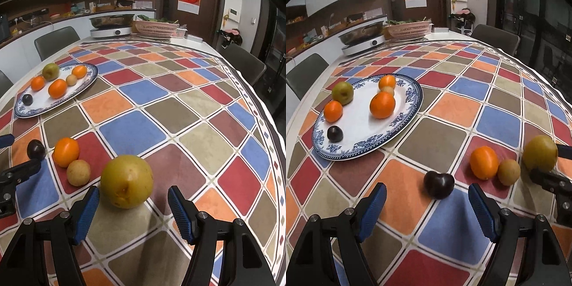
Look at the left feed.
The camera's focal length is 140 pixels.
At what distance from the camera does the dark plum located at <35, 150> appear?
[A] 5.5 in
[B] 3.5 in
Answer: A
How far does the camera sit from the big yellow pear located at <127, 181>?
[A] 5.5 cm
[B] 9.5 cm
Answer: B
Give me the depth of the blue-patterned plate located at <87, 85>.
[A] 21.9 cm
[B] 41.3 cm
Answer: A
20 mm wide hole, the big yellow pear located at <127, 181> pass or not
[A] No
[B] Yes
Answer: A
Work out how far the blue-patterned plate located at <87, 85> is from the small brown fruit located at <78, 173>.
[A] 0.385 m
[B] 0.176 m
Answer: B
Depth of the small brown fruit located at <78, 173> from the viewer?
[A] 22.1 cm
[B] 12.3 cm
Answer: B
